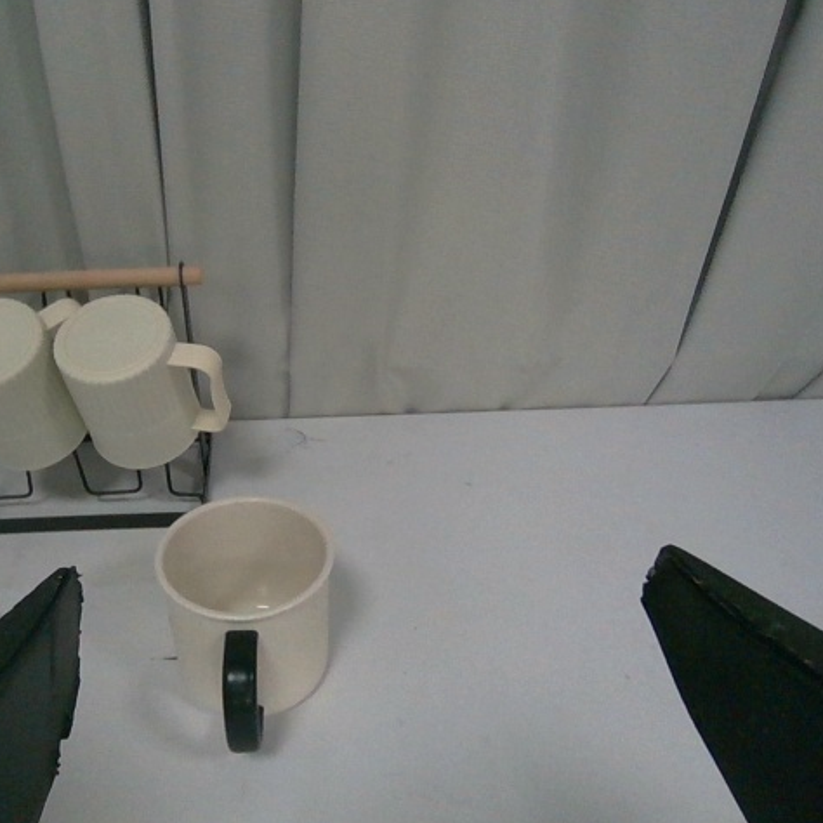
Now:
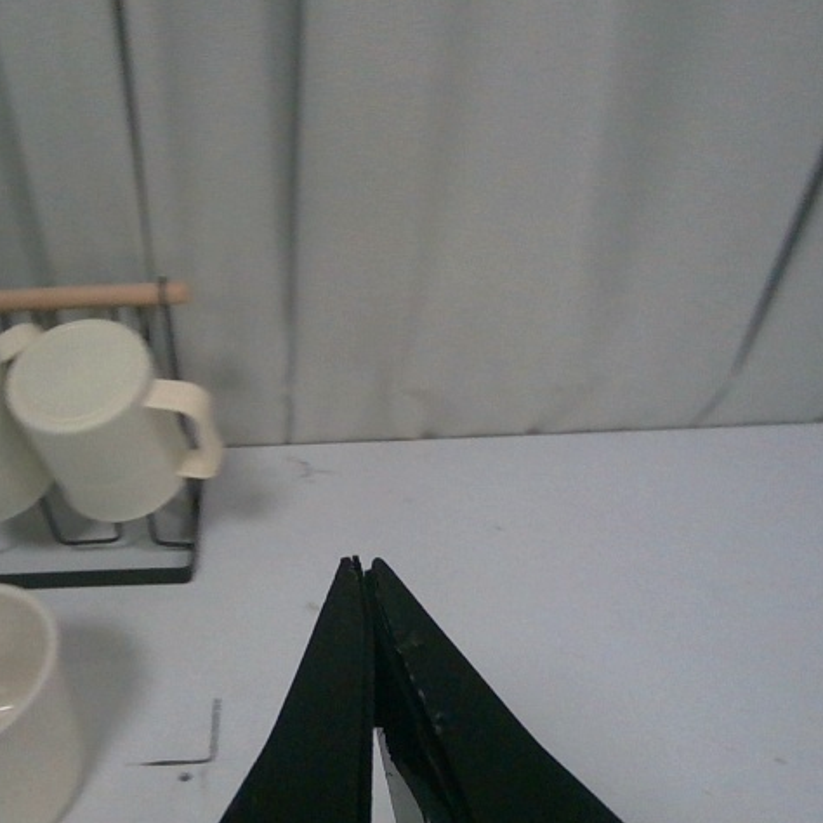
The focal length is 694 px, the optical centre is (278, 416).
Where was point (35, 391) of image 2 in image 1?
[78, 349]
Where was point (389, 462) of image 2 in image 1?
[376, 433]
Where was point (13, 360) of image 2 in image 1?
[58, 326]
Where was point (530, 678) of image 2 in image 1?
[489, 598]
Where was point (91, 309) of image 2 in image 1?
[119, 289]
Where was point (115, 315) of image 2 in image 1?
[140, 293]
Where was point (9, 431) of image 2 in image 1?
[54, 385]
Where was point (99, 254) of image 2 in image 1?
[126, 244]
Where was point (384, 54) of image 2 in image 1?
[366, 77]
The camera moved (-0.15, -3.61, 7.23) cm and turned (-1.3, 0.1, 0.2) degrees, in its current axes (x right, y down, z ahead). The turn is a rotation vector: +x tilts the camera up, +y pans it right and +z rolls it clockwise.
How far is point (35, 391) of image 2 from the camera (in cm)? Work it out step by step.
Same point in image 1: (78, 349)
Lens distortion: small
Corrected for the turn = (78, 349) rotated by (1.3, -0.1, -0.2) degrees = (76, 334)
Parallax in y = 334 - 391 = -57 px
Pixels from centre = 334 - 416 = -82 px
Depth = (focal length × move down - pixels from centre × move ahead) / parallax = (694 × (-3.61) - (-82) × 7.23) / (-57) = (-2505.34 - (-592.86)) / (-57) = -1912.48 / (-57) = 33.6 cm
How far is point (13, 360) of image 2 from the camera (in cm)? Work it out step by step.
Same point in image 1: (58, 326)
Lens distortion: small
Corrected for the turn = (58, 326) rotated by (1.3, -0.1, -0.2) degrees = (56, 311)
Parallax in y = 311 - 360 = -49 px
Pixels from centre = 311 - 416 = -105 px
Depth = (focal length × move down - pixels from centre × move ahead) / parallax = (694 × (-3.61) - (-105) × 7.23) / (-49) = (-2505.34 - (-759.15)) / (-49) = -1746.19 / (-49) = 35.6 cm
